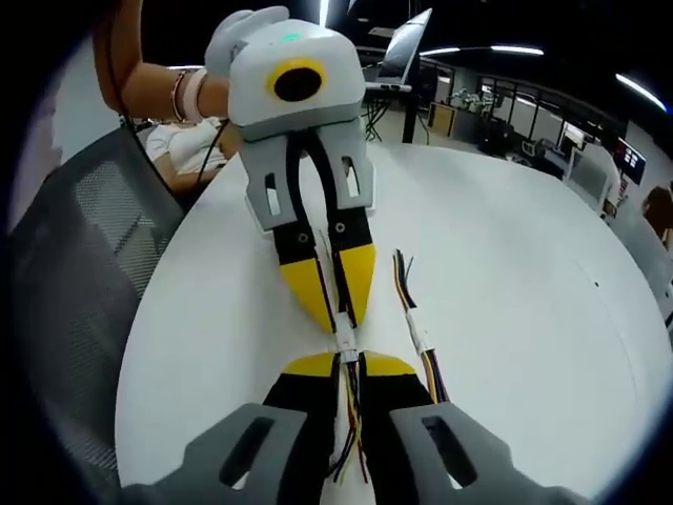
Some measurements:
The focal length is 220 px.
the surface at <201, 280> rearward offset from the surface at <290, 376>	9.6 cm
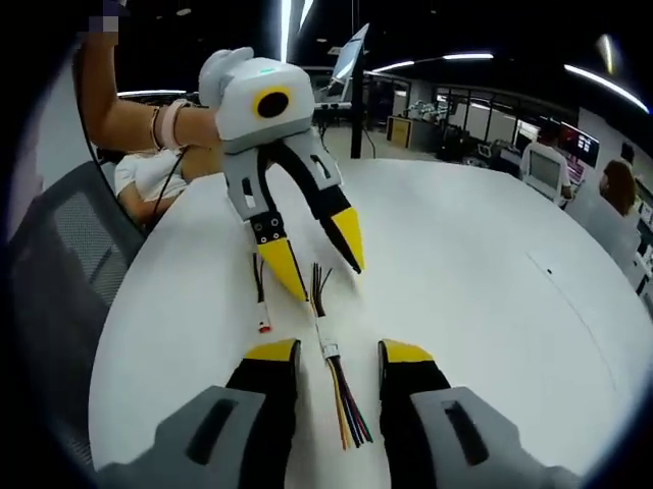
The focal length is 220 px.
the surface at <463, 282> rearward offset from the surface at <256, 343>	5.3 cm
